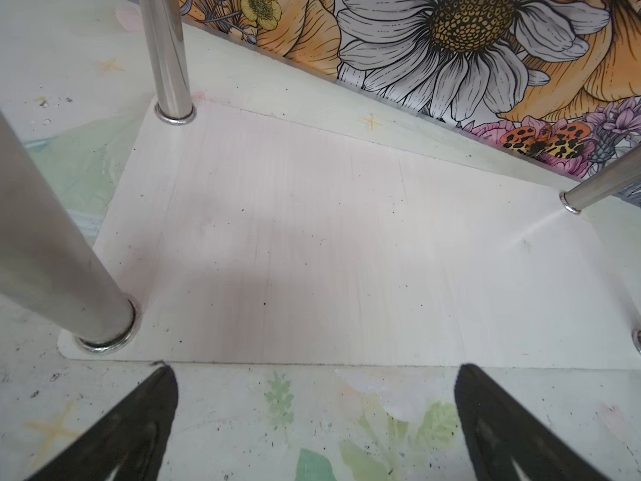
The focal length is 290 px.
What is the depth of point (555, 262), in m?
0.305
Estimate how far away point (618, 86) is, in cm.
43.9
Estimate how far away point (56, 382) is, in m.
0.190
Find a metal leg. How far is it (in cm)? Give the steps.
Location: (163, 40)
Endpoints: (148, 47), (183, 42)
Span in pixels = sqrt((183 - 148)^2 + (47 - 42)^2) = 35 px
True span: about 2.2 cm
Distance = focal length * true span / span in pixels = 290 * 2.2 / 35 = 18.2 cm
